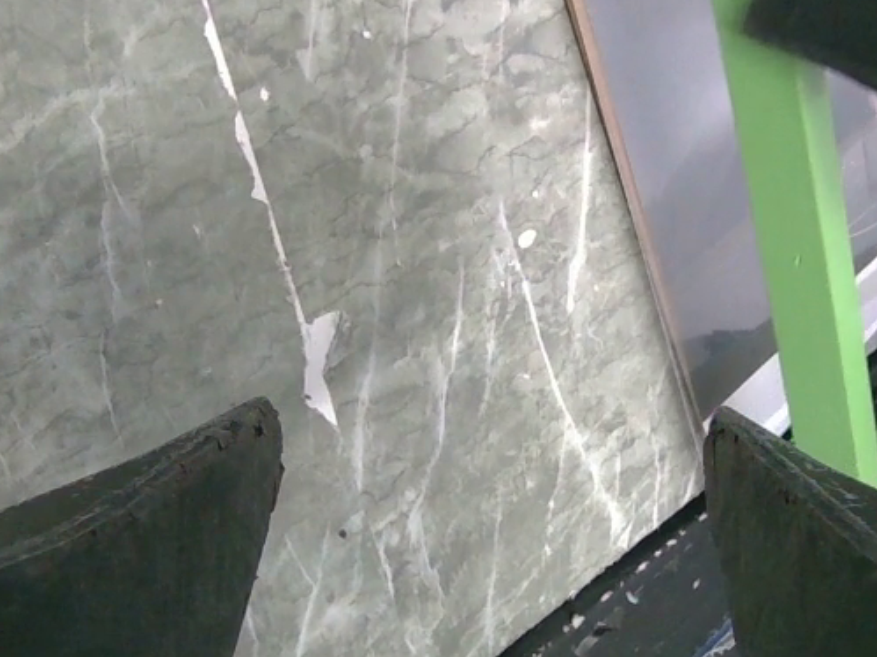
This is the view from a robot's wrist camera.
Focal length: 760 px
The distance separating the green rail @ (798, 201) from the fingertips is 0.120 m.
